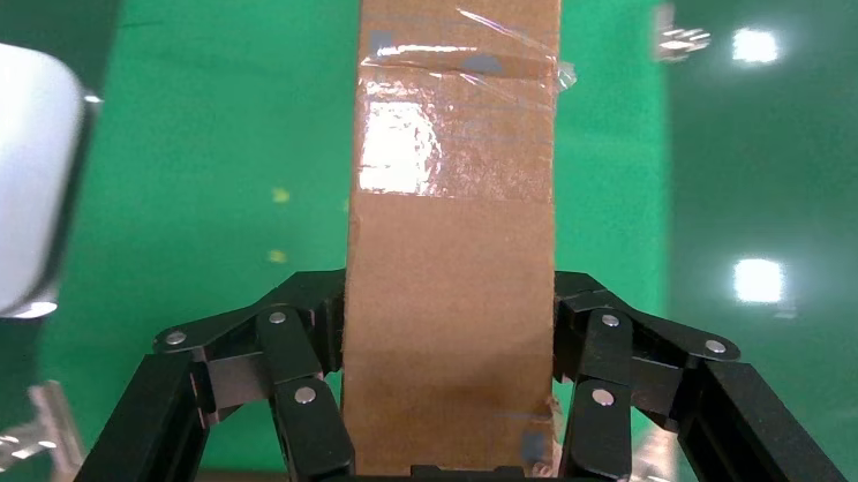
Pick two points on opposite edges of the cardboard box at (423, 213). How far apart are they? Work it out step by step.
Physical size ≈ 4.9 cm
Opposite edges: (351, 212), (553, 216)
Size in the image = √((553 − 351)² + (216 − 212)²) = 202 px
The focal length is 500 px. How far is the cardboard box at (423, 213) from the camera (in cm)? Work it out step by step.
Distance from the camera = focal length × physical size ÷ size in the image = 500 × 4.9 ÷ 202 = 12.1 cm
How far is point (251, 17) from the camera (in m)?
0.280
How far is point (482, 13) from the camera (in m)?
0.125
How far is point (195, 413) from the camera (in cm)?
9.9
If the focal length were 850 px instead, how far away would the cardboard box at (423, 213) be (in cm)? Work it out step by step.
Distance from the camera = focal length × physical size ÷ size in the image = 850 × 4.9 ÷ 202 = 20.6 cm
